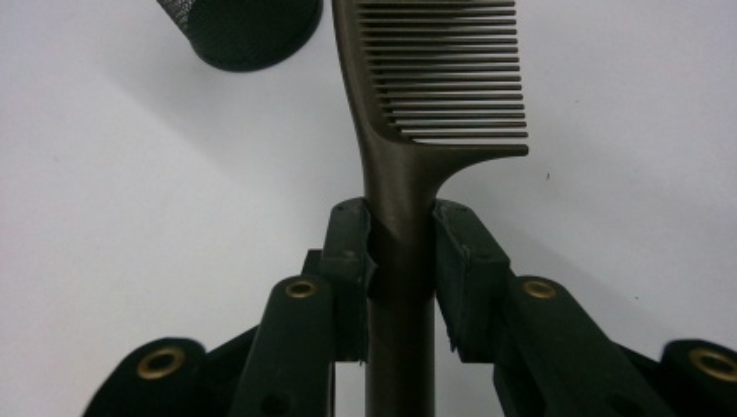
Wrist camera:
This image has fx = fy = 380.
- How far back from the lens is pixel (289, 315)? Report lengths in centimetres.
- 6.2 cm.
- Would you say the comb at (409, 113) lies more than 13 cm from where the camera is? Write 1 for yes and 0 for no.
- 0
- How far is pixel (659, 233) from where the picture was taken? Report lengths in centimetres.
- 15.2 cm.
- Compare pixel (98, 49) with pixel (642, 259): which one is closer to the camera?
- Pixel (642, 259).
